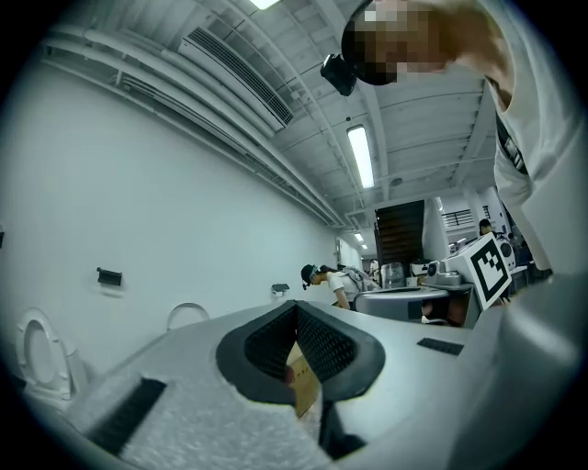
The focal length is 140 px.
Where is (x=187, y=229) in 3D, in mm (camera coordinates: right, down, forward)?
(-909, -33, 1038)

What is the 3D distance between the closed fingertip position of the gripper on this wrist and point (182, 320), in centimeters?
105.5

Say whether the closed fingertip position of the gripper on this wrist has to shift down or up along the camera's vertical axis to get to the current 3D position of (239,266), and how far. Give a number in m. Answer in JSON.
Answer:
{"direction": "down", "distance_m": 0.307}

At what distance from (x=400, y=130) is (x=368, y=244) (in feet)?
13.69

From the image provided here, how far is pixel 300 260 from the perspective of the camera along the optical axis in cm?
245.0

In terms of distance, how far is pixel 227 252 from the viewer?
1.33 meters

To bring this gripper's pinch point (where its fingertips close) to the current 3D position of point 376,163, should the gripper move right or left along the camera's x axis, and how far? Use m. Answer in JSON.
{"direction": "right", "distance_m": 1.372}

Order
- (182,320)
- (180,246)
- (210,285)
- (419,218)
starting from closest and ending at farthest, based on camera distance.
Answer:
(182,320)
(180,246)
(210,285)
(419,218)

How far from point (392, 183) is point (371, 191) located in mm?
732

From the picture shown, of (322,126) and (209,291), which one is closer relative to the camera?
(209,291)

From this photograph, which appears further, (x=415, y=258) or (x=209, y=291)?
(x=415, y=258)

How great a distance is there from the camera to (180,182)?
3.352 ft

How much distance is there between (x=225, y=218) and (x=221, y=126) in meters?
0.95

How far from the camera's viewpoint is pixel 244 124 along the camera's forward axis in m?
1.12

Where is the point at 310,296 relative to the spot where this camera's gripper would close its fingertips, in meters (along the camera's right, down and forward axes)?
(0.327, 1.158, 2.367)

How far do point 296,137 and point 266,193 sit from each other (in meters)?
0.90

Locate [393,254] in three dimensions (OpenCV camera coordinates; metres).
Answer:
(3.133, 0.684, 3.778)

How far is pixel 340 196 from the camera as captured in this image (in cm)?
311.7

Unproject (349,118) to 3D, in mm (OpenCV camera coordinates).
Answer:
(693, -1408, 1364)

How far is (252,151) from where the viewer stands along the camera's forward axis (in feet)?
4.70

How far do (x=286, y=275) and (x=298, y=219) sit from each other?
111.5 centimetres

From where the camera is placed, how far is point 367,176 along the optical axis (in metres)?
1.88

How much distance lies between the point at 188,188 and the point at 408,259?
5.17 meters

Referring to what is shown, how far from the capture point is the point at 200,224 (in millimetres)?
1143

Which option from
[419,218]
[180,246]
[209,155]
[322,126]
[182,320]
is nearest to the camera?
[182,320]

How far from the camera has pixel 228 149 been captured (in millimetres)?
1478

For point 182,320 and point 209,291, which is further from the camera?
point 209,291
